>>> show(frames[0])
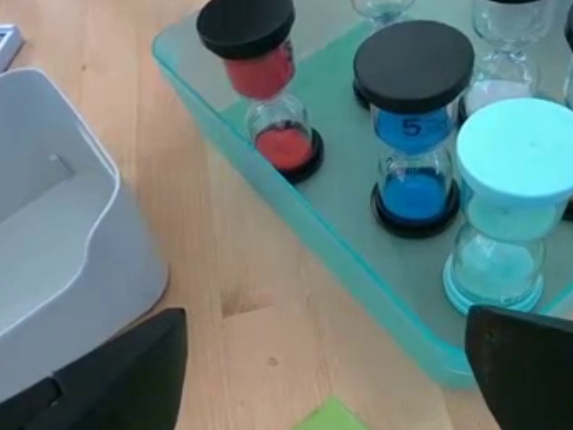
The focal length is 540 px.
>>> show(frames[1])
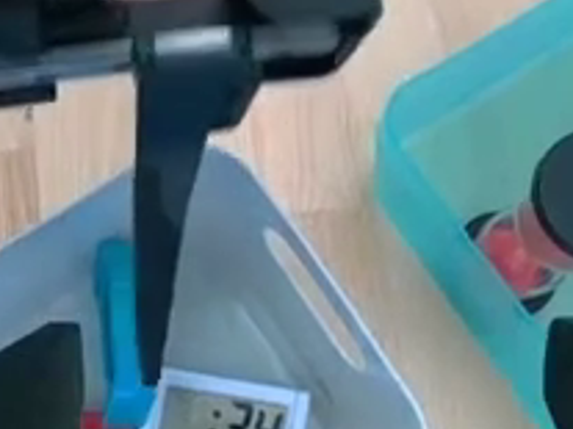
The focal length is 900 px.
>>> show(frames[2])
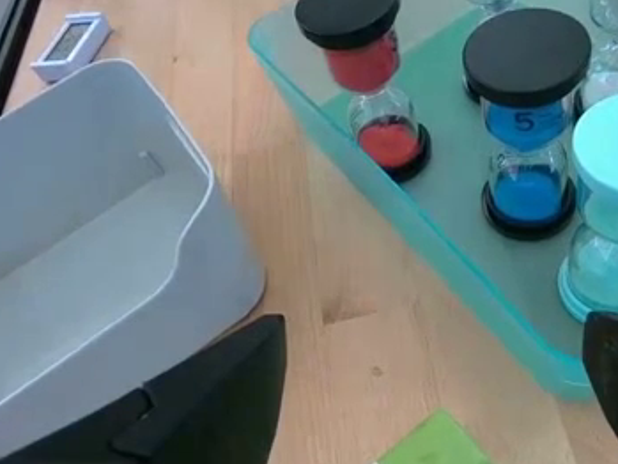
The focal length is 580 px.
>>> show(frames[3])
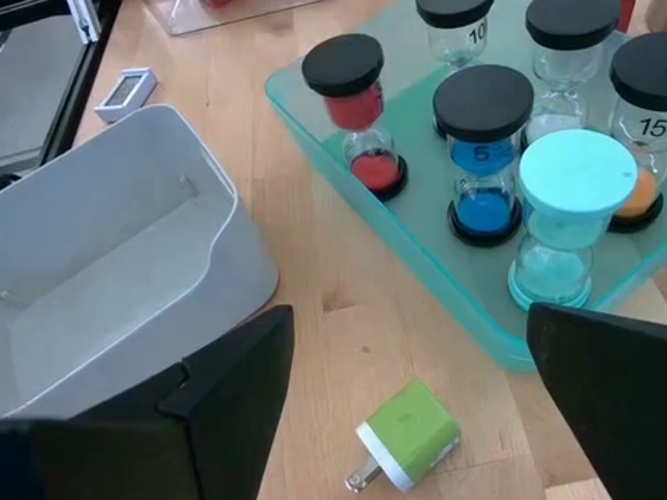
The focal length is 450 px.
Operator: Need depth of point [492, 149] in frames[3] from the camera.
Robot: 20.9 centimeters
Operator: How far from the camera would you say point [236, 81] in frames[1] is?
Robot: 20.7 centimeters
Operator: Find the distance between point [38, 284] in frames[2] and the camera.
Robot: 35.5 centimeters
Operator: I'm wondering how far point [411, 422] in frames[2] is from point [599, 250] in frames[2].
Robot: 10.5 centimeters
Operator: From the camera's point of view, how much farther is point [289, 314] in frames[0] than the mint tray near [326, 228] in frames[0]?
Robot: 4.9 centimeters
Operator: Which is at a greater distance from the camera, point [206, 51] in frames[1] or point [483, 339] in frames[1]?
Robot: point [483, 339] in frames[1]
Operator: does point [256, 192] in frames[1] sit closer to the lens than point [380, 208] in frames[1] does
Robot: yep
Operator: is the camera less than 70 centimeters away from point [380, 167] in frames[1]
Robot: yep
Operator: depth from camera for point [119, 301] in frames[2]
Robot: 32.7 centimeters
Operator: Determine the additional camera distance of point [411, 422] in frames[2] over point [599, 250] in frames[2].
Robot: 3.4 centimeters
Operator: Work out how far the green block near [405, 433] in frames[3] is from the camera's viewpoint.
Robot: 20.0 centimeters
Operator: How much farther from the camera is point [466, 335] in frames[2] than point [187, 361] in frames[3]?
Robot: 17.5 centimeters
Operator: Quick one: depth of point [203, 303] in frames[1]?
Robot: 36.9 centimeters
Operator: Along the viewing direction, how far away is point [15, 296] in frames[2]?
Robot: 35.5 centimeters
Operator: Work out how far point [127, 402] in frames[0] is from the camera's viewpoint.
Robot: 7.6 centimeters
